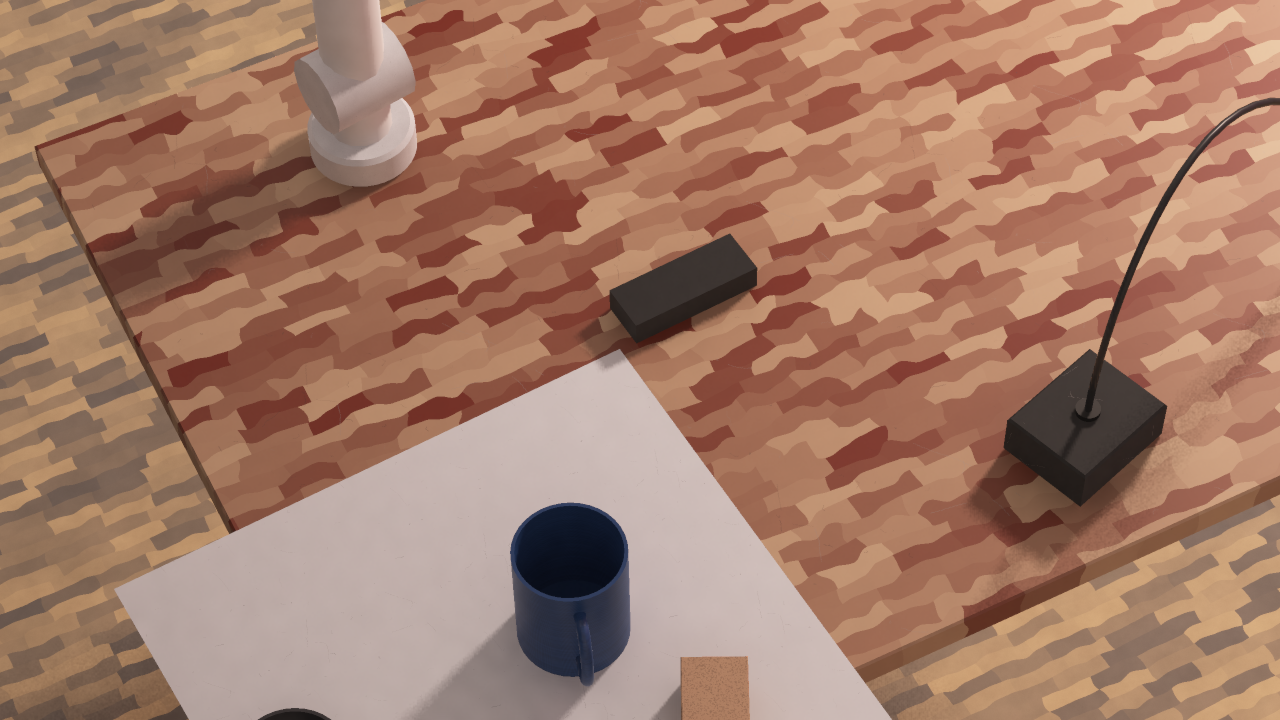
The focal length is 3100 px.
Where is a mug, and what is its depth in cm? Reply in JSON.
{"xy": [571, 568], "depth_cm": 246.3}
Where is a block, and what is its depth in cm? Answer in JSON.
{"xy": [683, 288], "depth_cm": 262.8}
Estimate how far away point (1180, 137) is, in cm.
275.4
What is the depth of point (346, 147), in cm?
271.4
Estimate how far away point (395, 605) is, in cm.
247.0
